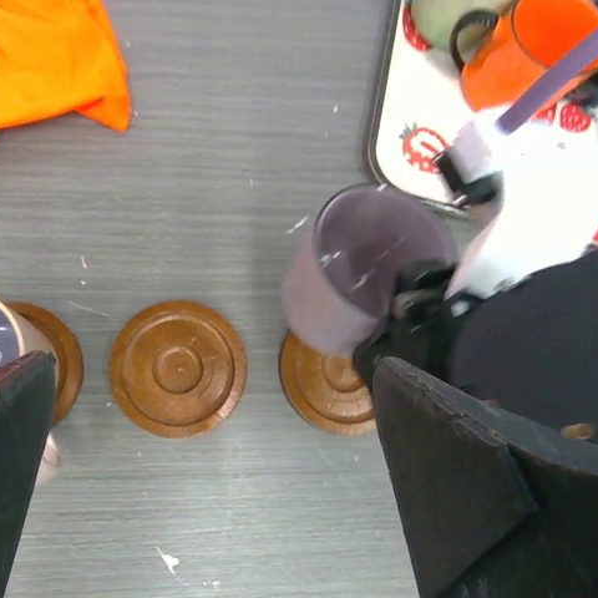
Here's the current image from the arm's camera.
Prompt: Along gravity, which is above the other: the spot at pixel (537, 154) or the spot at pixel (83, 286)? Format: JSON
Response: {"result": "spot at pixel (537, 154)"}

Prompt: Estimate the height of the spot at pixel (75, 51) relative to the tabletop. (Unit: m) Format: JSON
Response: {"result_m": 0.025}

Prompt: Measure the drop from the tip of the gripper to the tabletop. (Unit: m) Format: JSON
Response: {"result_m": 0.291}

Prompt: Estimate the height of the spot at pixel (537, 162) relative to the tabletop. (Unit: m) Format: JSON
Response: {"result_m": 0.269}

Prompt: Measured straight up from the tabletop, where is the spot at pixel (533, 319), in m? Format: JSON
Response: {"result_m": 0.309}

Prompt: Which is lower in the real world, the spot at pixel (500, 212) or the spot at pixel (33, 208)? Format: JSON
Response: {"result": "spot at pixel (33, 208)"}

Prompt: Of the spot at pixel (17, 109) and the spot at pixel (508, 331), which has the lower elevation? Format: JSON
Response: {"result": "spot at pixel (17, 109)"}

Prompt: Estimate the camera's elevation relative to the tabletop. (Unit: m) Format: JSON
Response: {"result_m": 0.440}

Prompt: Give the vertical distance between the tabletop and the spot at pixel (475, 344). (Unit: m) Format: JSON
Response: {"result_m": 0.298}

